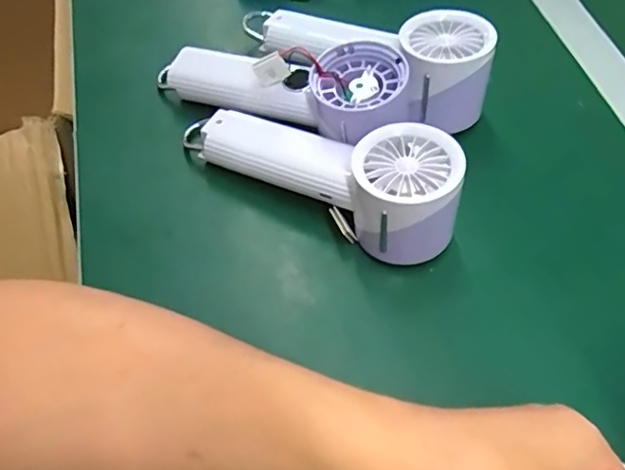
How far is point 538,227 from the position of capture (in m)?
0.357

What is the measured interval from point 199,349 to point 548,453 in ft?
0.493

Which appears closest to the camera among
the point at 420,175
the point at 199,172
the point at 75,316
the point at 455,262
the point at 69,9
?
the point at 75,316

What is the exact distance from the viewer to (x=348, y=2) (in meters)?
0.489

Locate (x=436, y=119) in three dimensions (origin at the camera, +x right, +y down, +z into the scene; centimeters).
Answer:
(8.4, -7.9, 37.1)

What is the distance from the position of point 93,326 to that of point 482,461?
17.6 centimetres

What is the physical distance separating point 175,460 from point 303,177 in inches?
6.81

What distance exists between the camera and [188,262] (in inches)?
13.93

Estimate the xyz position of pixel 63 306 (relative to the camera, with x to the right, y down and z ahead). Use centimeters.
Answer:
(-11.7, 3.4, 25.6)

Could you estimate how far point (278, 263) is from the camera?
1.150 ft

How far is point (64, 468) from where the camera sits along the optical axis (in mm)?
246

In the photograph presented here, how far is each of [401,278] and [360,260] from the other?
1.09 inches

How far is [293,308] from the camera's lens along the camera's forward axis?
33.9cm

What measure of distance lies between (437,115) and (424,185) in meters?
0.086

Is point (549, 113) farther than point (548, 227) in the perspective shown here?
Yes

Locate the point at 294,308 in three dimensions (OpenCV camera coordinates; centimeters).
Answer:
(-1.1, 4.6, 33.9)

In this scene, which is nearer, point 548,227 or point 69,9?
point 548,227

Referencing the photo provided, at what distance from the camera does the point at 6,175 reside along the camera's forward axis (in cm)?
40.5

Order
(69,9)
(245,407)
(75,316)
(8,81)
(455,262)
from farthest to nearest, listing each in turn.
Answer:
(8,81), (69,9), (455,262), (75,316), (245,407)

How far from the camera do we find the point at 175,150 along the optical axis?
1.273 ft

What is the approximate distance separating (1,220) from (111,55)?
182 millimetres

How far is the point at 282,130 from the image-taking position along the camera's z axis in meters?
0.359

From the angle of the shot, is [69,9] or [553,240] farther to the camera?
[69,9]
